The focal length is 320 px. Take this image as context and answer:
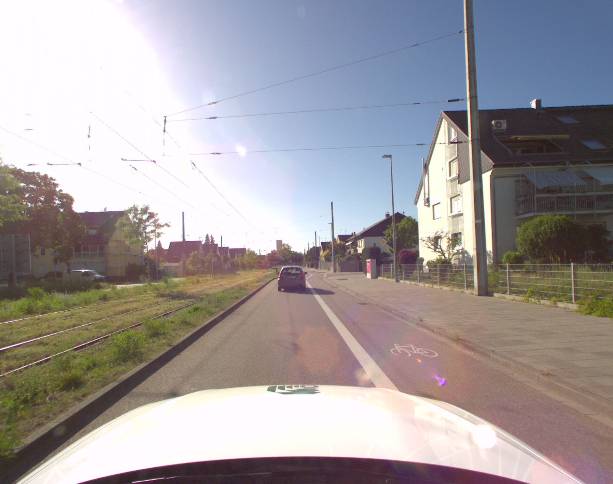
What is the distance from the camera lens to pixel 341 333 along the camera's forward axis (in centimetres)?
725

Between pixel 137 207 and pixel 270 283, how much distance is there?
39.0 ft

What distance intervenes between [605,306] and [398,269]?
1445cm

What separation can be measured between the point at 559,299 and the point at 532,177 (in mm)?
13674

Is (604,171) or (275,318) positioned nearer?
(275,318)

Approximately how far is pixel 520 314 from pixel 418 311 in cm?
248

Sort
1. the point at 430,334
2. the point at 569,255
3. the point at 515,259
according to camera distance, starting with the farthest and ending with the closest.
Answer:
the point at 515,259 → the point at 569,255 → the point at 430,334

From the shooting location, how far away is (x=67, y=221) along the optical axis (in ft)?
104

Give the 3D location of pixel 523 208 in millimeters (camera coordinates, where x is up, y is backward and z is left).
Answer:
(1909, -20218, -13064)

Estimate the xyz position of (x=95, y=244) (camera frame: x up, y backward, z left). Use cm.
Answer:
(-38, -4694, 3273)

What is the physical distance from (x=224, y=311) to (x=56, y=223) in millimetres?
32002

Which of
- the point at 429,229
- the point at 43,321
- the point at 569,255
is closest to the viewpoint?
the point at 43,321

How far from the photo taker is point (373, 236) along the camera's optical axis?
55727 millimetres

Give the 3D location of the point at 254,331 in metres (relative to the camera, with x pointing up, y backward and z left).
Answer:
(-2.14, -7.39, 1.28)

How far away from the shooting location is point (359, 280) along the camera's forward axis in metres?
25.3

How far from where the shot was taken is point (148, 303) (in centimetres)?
1278

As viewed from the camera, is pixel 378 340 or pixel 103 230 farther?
pixel 103 230

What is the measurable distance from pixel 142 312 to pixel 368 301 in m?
8.80

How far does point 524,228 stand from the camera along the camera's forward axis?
1733cm

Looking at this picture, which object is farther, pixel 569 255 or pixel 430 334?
pixel 569 255

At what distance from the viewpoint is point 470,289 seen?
13360mm

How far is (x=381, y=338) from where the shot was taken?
6.69 meters

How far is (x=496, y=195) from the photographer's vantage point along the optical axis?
20.6 meters
